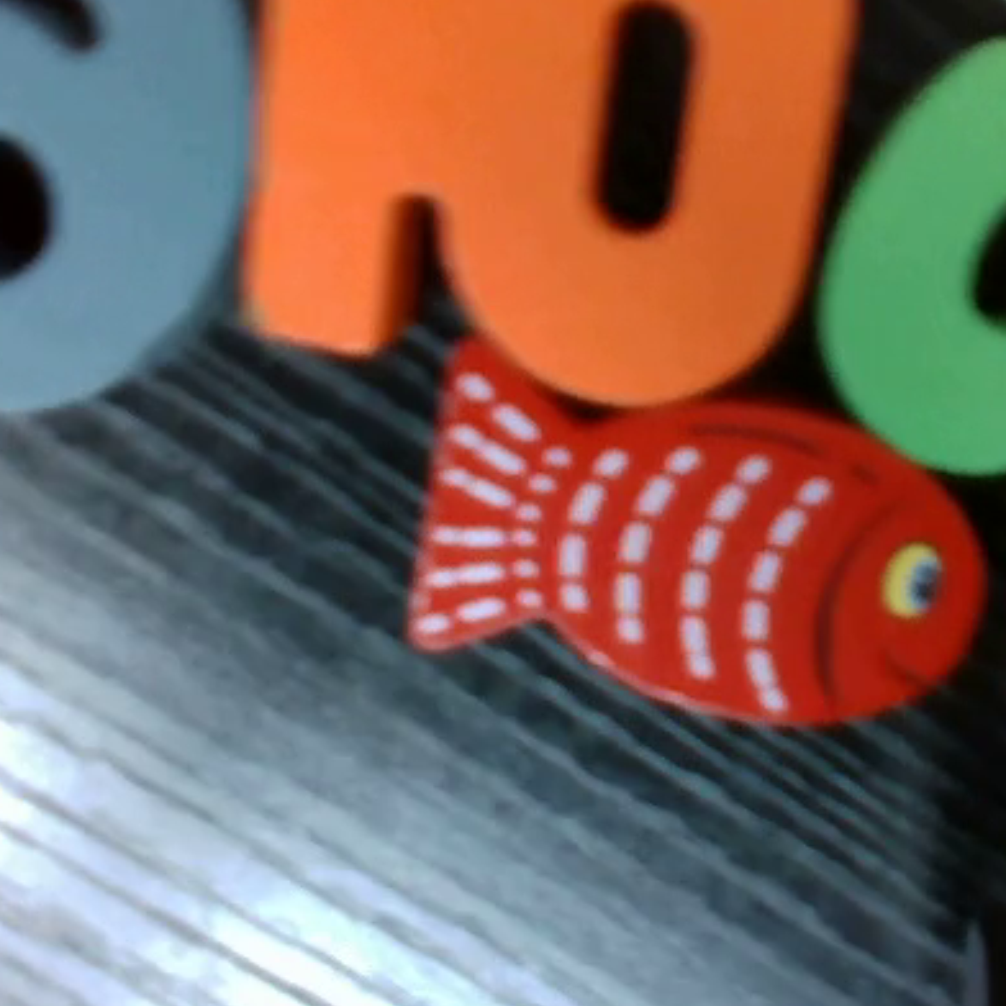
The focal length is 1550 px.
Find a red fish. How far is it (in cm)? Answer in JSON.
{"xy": [760, 565], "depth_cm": 11.1}
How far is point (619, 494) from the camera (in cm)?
11.0
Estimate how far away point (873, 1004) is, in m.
0.14
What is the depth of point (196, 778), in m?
0.13
